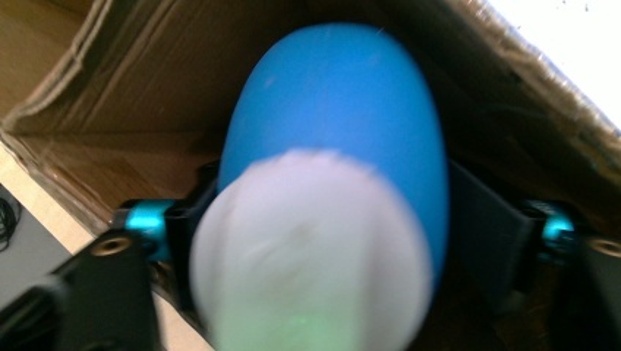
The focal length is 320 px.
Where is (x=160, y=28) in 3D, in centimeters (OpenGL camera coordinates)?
(-4.2, 4.1, -8.8)

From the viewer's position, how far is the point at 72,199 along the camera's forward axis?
7.8cm

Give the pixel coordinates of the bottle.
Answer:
(337, 125)

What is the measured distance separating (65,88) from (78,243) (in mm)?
281

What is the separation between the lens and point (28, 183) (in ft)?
0.972

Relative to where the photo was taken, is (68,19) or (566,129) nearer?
(566,129)

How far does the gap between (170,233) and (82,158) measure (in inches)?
1.63

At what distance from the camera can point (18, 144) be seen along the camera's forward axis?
0.076 metres

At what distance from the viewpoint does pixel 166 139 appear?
130 millimetres

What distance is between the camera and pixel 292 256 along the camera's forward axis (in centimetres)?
6.3

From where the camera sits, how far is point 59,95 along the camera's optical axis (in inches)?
3.04

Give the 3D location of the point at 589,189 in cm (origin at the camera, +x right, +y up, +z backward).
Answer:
(7.0, -0.3, -7.9)

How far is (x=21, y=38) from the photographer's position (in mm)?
115

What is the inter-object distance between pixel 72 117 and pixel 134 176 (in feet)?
0.077

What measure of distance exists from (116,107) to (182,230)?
5.3 centimetres

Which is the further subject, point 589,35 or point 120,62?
point 589,35

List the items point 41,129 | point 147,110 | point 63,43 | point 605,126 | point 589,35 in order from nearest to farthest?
point 605,126 → point 41,129 → point 147,110 → point 63,43 → point 589,35

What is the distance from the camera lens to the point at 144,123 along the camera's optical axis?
11.6 centimetres
